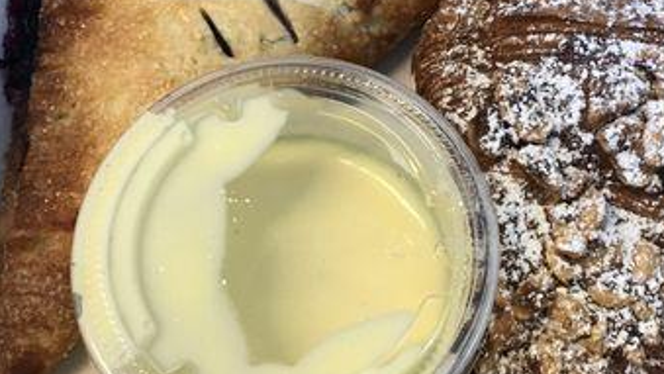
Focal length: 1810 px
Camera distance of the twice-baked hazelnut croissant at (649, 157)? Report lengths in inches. 13.0 inches.
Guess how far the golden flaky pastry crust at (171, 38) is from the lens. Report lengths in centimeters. I'd say 36.0 centimeters.
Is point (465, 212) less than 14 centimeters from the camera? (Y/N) N.
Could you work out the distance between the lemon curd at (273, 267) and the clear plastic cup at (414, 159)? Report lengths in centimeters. Just about 3.3 centimeters.
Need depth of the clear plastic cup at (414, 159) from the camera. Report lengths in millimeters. About 330 millimeters from the camera.
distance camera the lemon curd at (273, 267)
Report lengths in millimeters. Around 317 millimeters.
